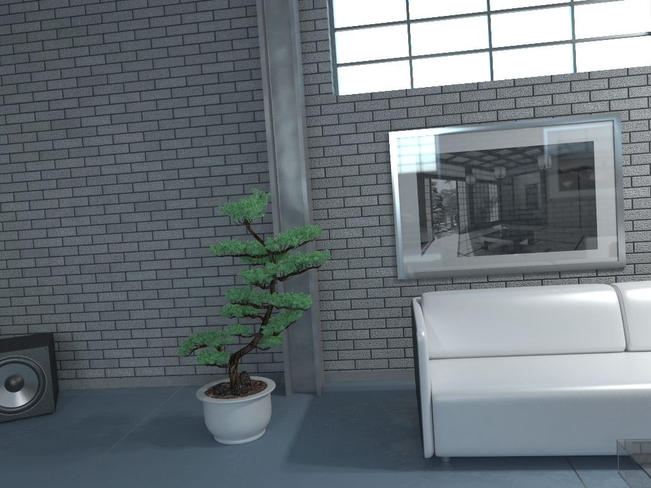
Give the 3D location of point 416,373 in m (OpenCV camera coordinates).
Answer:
(0.45, 0.64, 2.78)

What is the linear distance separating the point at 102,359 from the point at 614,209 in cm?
377

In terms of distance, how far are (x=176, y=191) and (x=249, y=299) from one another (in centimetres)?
149

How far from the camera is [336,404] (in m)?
3.55

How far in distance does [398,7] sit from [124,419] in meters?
3.32

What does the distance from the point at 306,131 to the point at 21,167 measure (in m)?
2.19

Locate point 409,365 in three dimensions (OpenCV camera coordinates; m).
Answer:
(0.59, 0.85, 3.95)

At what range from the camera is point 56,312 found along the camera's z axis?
4255 millimetres

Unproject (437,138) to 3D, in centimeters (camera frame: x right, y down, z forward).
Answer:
(76, -71, 380)

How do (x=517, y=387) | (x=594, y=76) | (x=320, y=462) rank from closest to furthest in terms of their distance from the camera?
(x=517, y=387)
(x=320, y=462)
(x=594, y=76)

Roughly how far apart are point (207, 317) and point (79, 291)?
1001 millimetres

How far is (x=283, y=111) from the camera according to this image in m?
3.71

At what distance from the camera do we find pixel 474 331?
3085 mm

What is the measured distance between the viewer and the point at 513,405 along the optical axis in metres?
2.51

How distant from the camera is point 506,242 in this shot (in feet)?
12.4

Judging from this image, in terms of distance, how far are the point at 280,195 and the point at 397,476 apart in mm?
1935

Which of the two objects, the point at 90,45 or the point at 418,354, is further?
the point at 90,45

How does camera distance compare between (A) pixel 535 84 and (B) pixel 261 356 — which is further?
(B) pixel 261 356

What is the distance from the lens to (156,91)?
4.04 meters

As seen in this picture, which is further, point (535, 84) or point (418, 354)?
point (535, 84)

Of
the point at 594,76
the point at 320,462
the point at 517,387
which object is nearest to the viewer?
the point at 517,387

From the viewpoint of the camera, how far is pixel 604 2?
12.5 feet

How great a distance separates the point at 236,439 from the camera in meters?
3.03
